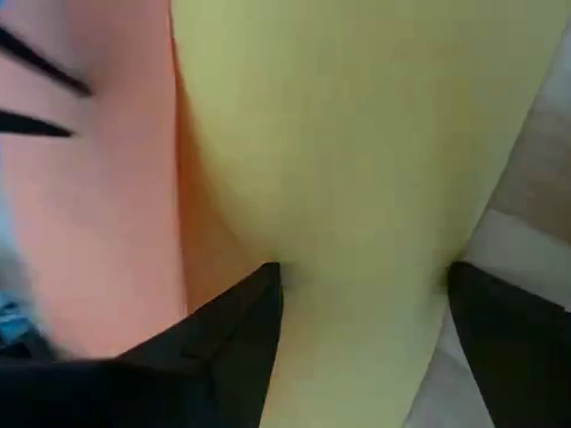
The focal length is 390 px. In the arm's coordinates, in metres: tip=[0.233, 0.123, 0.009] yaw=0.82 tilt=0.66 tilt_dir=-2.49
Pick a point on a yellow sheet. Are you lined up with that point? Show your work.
Yellow sheet: pixel (362, 95)
Spot straight below the gripper: (388, 269)
Gap right in the picture: about -0.010 m
Gap up in the picture: about 0.051 m
Picture right, in the arm's axes = (cos(yaw), sin(yaw)) = (cos(0.82), sin(0.82)) = (0.682, 0.731)
Picture up, in the arm's axes = (-sin(yaw), cos(yaw)) = (-0.731, 0.682)
Move = gap right * picture right + gap up * picture up = -0.010 * (0.682, 0.731) + 0.051 * (-0.731, 0.682) = (-0.044, 0.027) m
New position = tip + move = (0.233, 0.123) + (-0.044, 0.027) = (0.189, 0.150) m
Distance to move = sqrt((-0.044)^2 + 0.027^2) = 0.052 m
Lined up (within 0.02 m)? 0.052 >= 0.02, so no
